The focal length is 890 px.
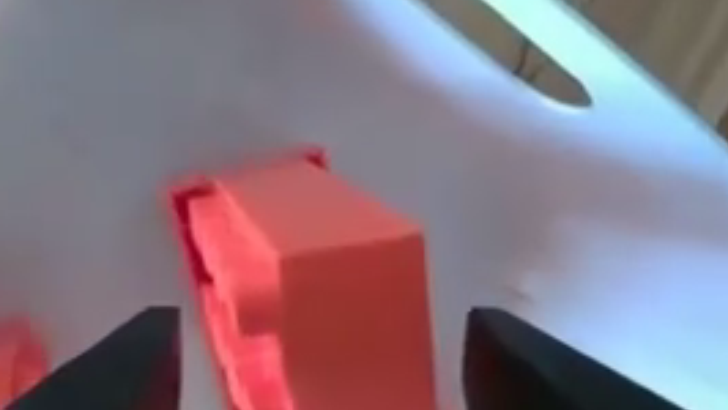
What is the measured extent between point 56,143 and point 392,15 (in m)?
0.07

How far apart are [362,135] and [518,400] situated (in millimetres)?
110

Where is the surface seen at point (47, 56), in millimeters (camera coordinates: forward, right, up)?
(175, -65, 31)

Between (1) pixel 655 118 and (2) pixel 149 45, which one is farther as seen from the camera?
(2) pixel 149 45

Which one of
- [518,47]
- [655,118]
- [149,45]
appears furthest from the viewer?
[518,47]

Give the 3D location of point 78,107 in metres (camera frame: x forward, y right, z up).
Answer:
(0.178, -0.059, 0.020)

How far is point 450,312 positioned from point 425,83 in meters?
0.05

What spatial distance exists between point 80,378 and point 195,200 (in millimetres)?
93

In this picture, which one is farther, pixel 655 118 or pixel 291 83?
pixel 291 83

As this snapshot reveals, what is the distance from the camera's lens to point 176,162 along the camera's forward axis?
0.18 m

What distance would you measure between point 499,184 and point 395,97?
30mm

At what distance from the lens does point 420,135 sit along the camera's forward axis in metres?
0.20

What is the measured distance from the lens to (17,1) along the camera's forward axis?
6.79 inches

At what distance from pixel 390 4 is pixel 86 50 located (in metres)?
0.06

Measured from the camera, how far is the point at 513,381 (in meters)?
0.09

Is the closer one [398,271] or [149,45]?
[398,271]

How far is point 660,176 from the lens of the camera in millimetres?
153

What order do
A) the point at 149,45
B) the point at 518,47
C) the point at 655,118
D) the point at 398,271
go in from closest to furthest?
the point at 398,271 → the point at 655,118 → the point at 149,45 → the point at 518,47

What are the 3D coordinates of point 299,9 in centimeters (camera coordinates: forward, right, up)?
(18.7, -1.4, 4.1)

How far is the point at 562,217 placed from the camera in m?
0.19

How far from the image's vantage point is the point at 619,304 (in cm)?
17.8

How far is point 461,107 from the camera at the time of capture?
194 mm

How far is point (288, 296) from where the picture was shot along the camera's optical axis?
4.27 inches
